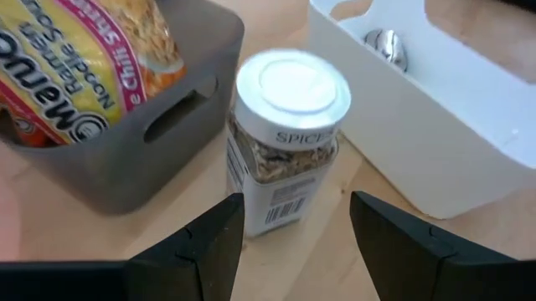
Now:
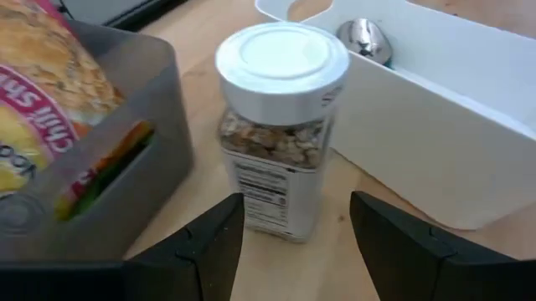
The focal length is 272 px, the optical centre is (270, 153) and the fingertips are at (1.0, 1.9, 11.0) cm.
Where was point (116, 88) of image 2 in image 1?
[175, 43]
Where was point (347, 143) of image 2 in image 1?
[356, 132]
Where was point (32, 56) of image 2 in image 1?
[119, 1]
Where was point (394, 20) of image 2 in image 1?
[415, 37]
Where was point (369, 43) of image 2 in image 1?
[391, 54]
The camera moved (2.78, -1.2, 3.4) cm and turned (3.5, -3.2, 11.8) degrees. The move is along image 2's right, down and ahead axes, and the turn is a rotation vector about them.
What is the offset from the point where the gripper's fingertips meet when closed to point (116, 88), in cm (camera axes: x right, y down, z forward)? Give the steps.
Match in image 1: (175, 43)
Lens distortion: small
Without the rotation = (175, 43) rotated by (-3.5, 3.2, -11.8) degrees = (175, 83)
Disparity in x = 175 − 116 = 59 px
Pixels from centre = 175 − 270 = -95 px
Depth = (focal length × move right − pixels from centre × move ahead) / disparity = (272 × 2.78 − (-95) × 3.4) / 59 = (756.16 − (-323)) / 59 = 1079.16 / 59 = 18.3 cm
Right of the camera = (x − centre x) × depth / focal length = (116 − 270) × 18.3 / 272 = -10.4 cm
Down from the camera = (y − centre y) × depth / focal length = (88 − 153) × 18.3 / 272 = -4.4 cm
From the fingertips = (right, down, depth) − fingertips = (-10.4, -4.4, 18.3) − (1.0, 1.9, 11.0) = (-11.4, -6.3, 7.3) cm
Is that point where the fingertips would close? no
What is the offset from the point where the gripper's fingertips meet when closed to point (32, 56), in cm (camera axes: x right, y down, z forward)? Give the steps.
Match in image 1: (119, 1)
Lens distortion: small
Without the rotation = (119, 1) rotated by (-3.5, 3.2, -11.8) degrees = (118, 56)
Disparity in x = 118 − 32 = 86 px
Pixels from centre = 118 − 270 = -152 px
Depth = (focal length × move right − pixels from centre × move ahead) / disparity = (272 × 2.78 − (-152) × 3.4) / 86 = (756.16 − (-516.8)) / 86 = 1272.96 / 86 = 14.8 cm
Right of the camera ≈ -13.1 cm
Down from the camera ≈ -5.4 cm
From the fingertips = (right, down, depth) − fingertips = (-13.1, -5.4, 14.8) − (1.0, 1.9, 11.0) = (-14.1, -7.3, 3.8) cm
Is that point where the fingertips would close? no
